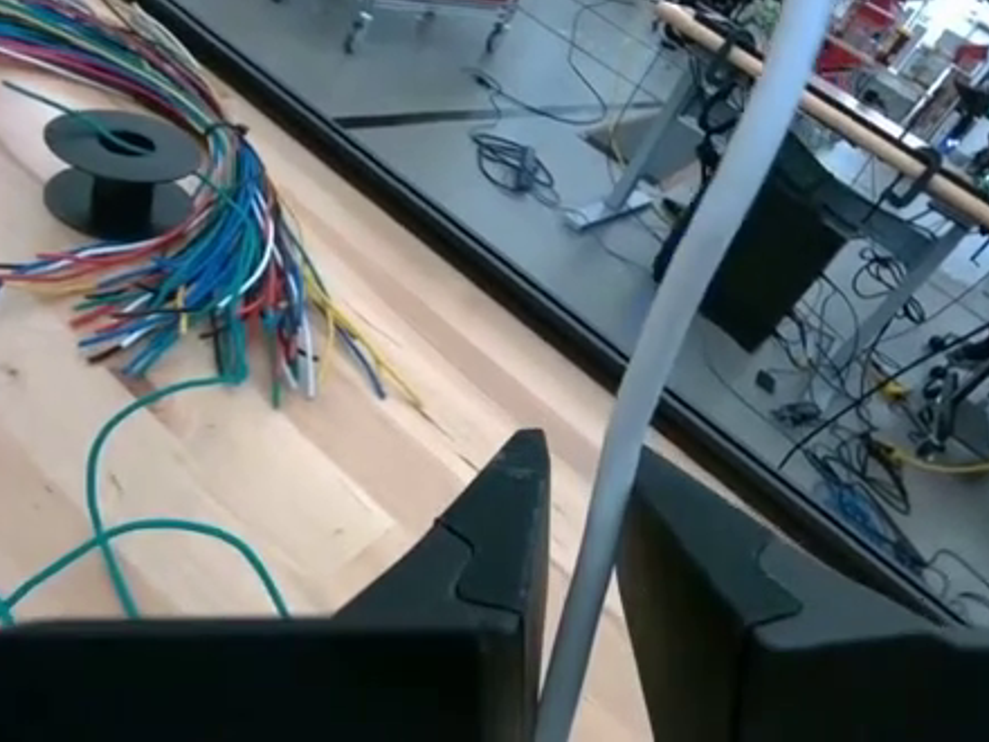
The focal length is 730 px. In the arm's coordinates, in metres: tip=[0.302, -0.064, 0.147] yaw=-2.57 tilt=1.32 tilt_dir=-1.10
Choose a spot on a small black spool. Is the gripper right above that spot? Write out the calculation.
Small black spool: pixel (118, 198)
Where the gripper would land: below the image
Offset right in the image ~ -0.159 m
Offset up in the image ~ 0.237 m
Image right, in the arm's axes = (cos(yaw), sin(yaw)) = (cos(-2.57), sin(-2.57)) = (-0.841, -0.541)
Image up, in the arm's axes = (-sin(yaw), cos(yaw)) = (0.541, -0.841)
Move = offset right * image right + offset up * image up = -0.159 * (-0.841, -0.541) + 0.237 * (0.541, -0.841) = (0.262, -0.113) m
New position = tip + move = (0.302, -0.064) + (0.262, -0.113) = (0.564, -0.177) m
Distance to move = sqrt(0.262**2 + (-0.113)**2) = 0.285 m
Lined up (within 0.02 m)? 0.285 >= 0.02, so no
